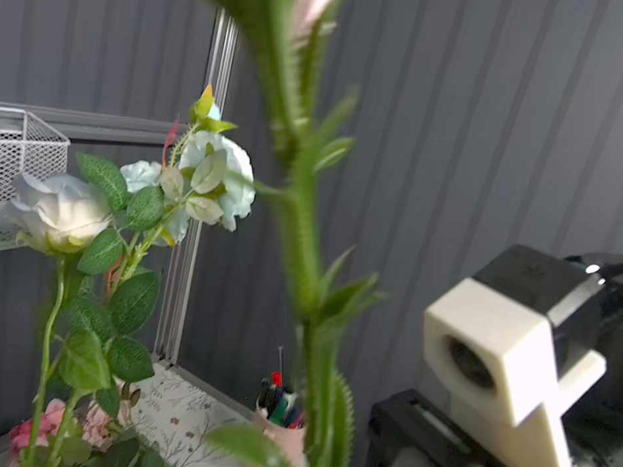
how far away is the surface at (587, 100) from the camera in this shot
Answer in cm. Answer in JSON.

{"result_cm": 62.8}

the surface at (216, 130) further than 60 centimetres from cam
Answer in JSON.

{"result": false}

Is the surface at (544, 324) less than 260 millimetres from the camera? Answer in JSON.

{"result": true}

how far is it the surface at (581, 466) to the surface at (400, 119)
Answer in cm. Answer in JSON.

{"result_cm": 59.9}

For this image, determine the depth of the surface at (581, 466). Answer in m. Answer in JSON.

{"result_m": 0.184}

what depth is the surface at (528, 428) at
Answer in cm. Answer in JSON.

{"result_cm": 14.1}

